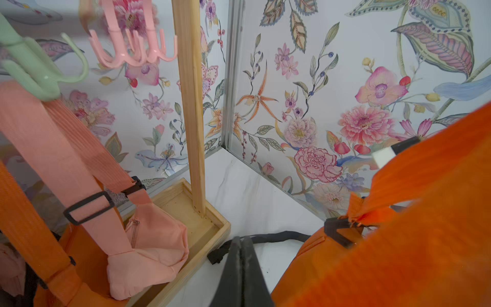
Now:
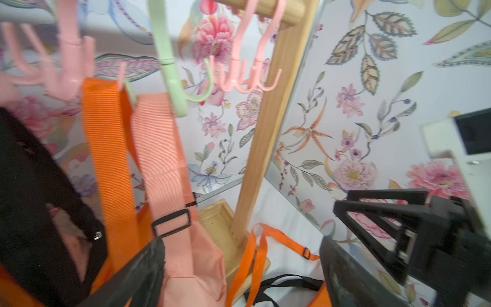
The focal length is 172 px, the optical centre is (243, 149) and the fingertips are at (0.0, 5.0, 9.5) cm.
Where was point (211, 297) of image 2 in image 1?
[162, 264]
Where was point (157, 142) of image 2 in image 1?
[33, 130]
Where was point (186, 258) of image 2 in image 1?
[121, 236]
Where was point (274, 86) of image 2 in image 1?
[177, 55]
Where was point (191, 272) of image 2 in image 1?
[129, 246]
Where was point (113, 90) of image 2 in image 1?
out of view
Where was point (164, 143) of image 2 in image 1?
[43, 130]
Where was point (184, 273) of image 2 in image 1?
[122, 249]
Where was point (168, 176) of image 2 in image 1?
[65, 163]
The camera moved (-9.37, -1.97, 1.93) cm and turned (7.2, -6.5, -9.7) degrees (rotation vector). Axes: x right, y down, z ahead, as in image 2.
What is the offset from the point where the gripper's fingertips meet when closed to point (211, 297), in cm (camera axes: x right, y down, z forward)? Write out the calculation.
Same point in image 1: (162, 264)
Lens distortion: small
Corrected for the turn = (162, 264) rotated by (-7.2, 6.5, 9.7) degrees = (158, 276)
Shift in x = 158 - 211 = -53 px
Pixels from centre = 158 - 243 = -85 px
Depth = (focal length * move right - pixels from centre * move ahead) / shift = (172 * (-9.37) - (-85) * 1.93) / (-53) = (-1611.64 - (-164.05)) / (-53) = -1447.59 / (-53) = 27.3 cm
Right of the camera: about -5.0 cm
Down from the camera: about 21.9 cm
Offset = (right, down, depth) - fingertips = (-5.0, 21.9, 27.3) - (0.0, 5.0, 9.5) = (-5.0, 16.9, 17.8) cm
Would the fingertips close on that exact spot? no
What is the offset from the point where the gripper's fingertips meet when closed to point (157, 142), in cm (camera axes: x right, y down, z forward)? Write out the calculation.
Same point in image 1: (33, 130)
Lens distortion: small
Corrected for the turn = (33, 130) rotated by (-7.2, 6.5, 9.7) degrees = (82, 124)
Shift in x = 82 - 157 = -75 px
Pixels from centre = 82 - 243 = -161 px
Depth = (focal length * move right - pixels from centre * move ahead) / shift = (172 * (-9.37) - (-161) * 1.93) / (-75) = (-1611.64 - (-310.73)) / (-75) = -1300.91 / (-75) = 17.3 cm
Right of the camera = (x - centre x) * depth / focal length = (157 - 243) * 17.3 / 172 = -8.7 cm
Down from the camera = (y - centre y) * depth / focal length = (142 - 149) * 17.3 / 172 = -0.7 cm
Offset = (right, down, depth) - fingertips = (-8.7, -0.7, 17.3) - (0.0, 5.0, 9.5) = (-8.7, -5.7, 7.8) cm
Would the fingertips close on that exact spot? no
